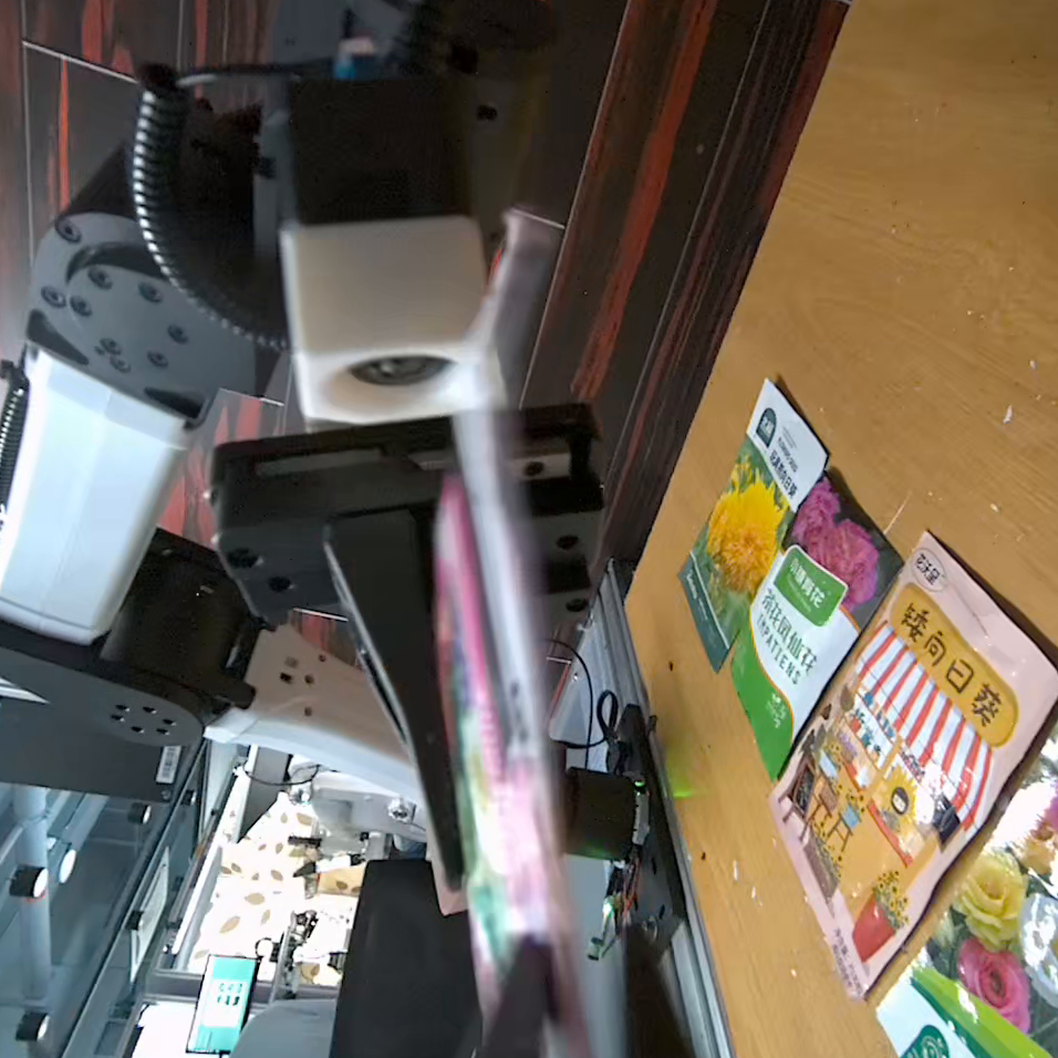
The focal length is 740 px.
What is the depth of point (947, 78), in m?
0.414
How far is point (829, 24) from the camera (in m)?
0.625
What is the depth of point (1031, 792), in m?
0.269
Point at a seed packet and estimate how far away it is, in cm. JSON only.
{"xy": [782, 459], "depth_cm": 50.4}
